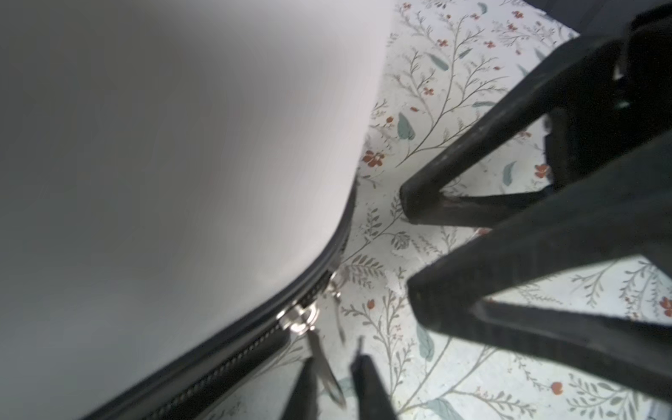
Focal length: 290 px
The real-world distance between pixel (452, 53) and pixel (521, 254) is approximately 34.6 cm.
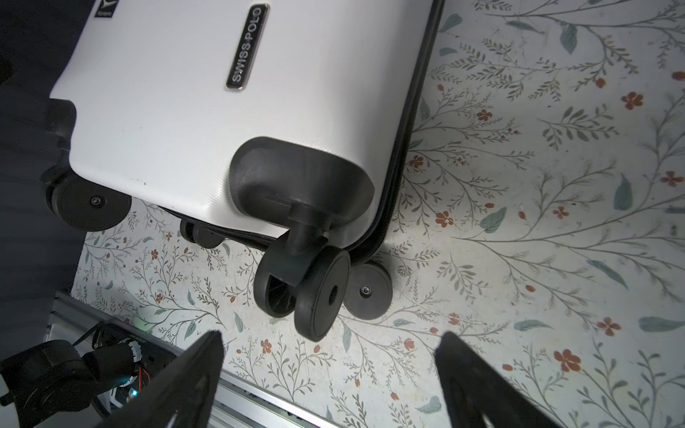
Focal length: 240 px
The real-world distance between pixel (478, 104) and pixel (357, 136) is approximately 24.4 cm.
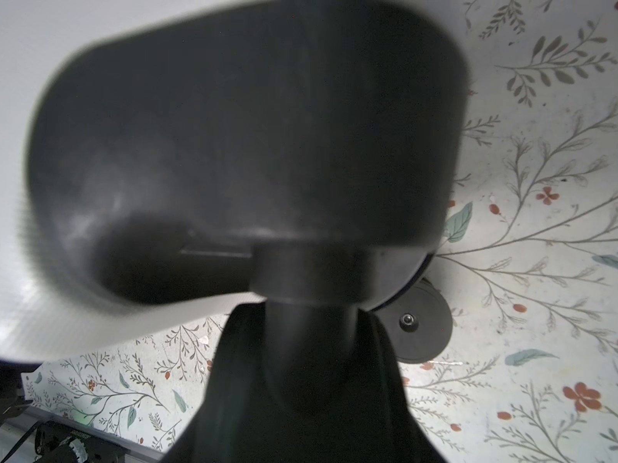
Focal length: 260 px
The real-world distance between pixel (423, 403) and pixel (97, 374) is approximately 45.2 cm.
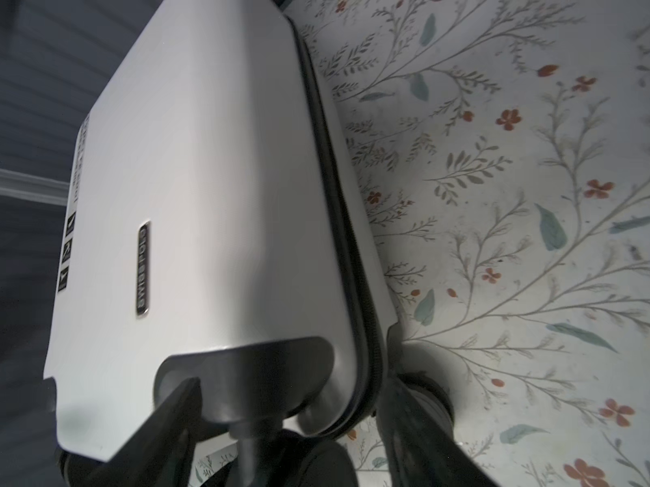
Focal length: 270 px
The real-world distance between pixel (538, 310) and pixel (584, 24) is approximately 20.6 cm.
